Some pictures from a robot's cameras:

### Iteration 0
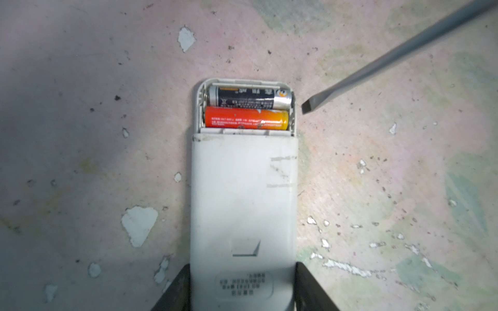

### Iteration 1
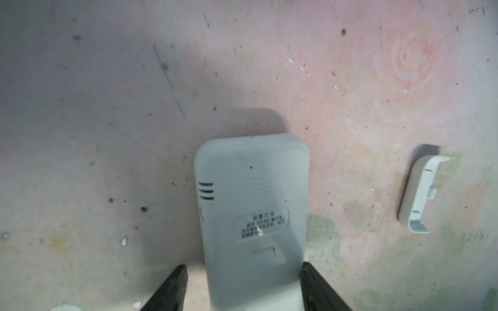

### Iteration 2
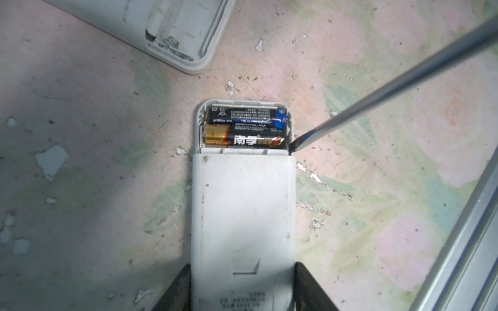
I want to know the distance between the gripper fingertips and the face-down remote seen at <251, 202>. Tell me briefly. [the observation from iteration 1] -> That's about 1.7 inches.
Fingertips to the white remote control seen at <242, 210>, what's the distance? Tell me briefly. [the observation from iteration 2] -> I'd put it at 1.4 inches.
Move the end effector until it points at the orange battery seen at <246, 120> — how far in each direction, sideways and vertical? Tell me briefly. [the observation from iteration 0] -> That's 0.1 inches to the right and 2.7 inches up.
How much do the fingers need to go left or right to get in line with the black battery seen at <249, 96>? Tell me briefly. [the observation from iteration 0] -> Around 0.2 inches to the right.
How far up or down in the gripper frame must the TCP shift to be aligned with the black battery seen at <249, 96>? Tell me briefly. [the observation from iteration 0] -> The black battery seen at <249, 96> is 3.1 inches up.
